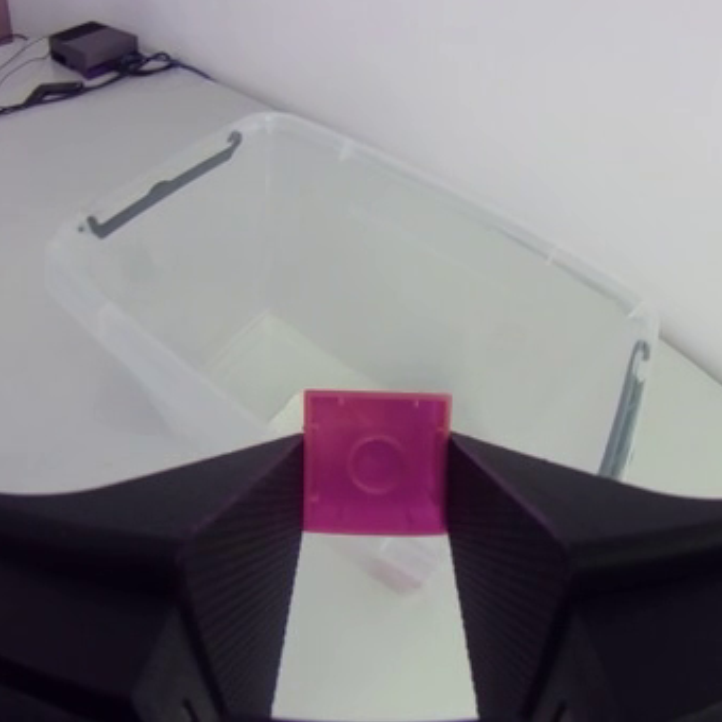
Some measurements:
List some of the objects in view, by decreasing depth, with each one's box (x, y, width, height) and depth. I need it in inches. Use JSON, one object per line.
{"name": "small black box", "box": [49, 21, 89, 58], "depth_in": 26.1}
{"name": "clear plastic bin", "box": [47, 113, 609, 363], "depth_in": 14.6}

